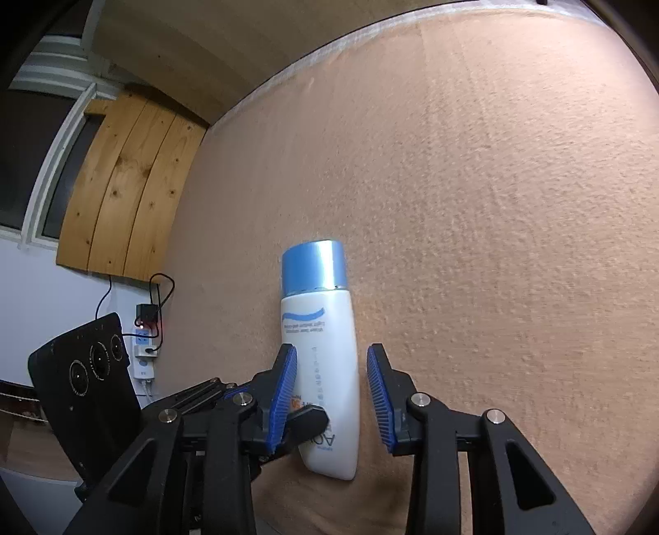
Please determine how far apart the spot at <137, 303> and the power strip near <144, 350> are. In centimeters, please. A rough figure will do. I'd say 12 cm.
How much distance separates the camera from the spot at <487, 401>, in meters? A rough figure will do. It's roughly 0.10 m from the lens.
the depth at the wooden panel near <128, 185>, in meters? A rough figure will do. Looks like 0.37 m.
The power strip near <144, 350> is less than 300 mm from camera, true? No
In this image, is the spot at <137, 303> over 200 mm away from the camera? Yes
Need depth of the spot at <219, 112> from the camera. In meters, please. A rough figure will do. It's 0.40 m away.
